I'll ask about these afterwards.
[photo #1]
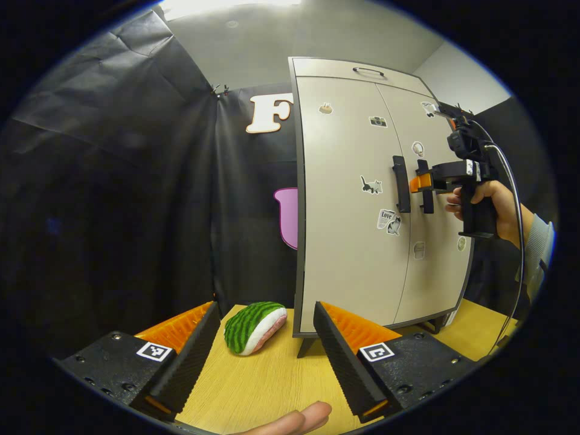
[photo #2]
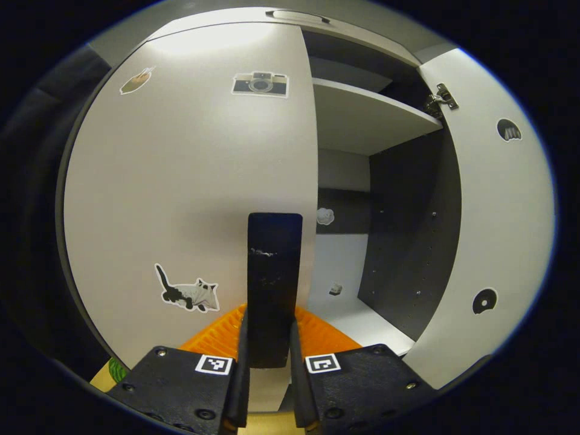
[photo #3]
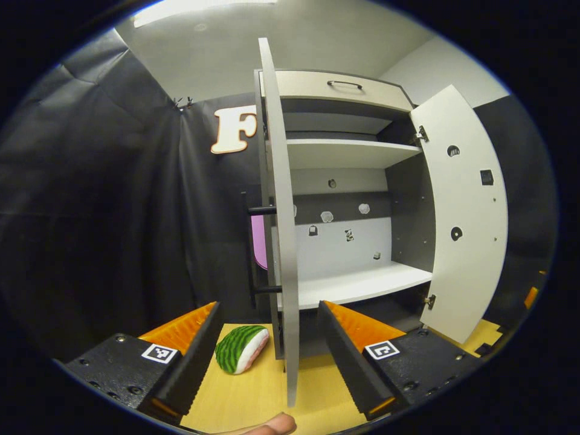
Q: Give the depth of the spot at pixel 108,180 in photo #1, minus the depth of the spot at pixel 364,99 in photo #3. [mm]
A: 66mm
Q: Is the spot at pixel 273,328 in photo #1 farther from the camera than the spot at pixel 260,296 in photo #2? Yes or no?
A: Yes
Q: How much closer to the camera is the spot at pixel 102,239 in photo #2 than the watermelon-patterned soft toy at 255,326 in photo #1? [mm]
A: 377mm
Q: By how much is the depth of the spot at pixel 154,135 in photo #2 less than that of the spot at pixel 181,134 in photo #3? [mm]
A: 435mm
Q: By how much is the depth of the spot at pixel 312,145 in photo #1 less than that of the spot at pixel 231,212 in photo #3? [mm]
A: 154mm
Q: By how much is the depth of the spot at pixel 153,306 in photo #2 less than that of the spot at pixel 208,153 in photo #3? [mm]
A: 433mm
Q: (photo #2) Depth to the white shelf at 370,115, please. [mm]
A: Around 232mm
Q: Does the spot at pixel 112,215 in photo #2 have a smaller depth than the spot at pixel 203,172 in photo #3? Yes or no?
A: Yes
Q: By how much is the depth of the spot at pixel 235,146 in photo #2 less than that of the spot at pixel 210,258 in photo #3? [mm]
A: 434mm
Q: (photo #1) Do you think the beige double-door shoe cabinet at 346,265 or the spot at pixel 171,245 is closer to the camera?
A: The beige double-door shoe cabinet at 346,265
